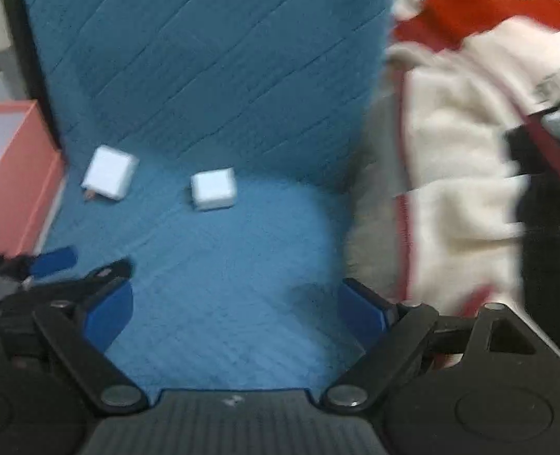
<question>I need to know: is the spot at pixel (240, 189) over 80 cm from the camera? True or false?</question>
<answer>False.</answer>
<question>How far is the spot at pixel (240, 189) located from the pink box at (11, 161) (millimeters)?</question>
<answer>That's roughly 263 mm.</answer>
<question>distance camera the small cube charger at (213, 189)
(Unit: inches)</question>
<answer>Approximately 16.9 in.</answer>
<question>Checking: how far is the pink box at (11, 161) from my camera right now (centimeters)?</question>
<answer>I'd say 32.3 cm.</answer>
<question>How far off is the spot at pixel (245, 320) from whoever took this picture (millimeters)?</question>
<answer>363 mm, roughly.</answer>
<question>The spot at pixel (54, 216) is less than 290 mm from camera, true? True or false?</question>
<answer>False.</answer>
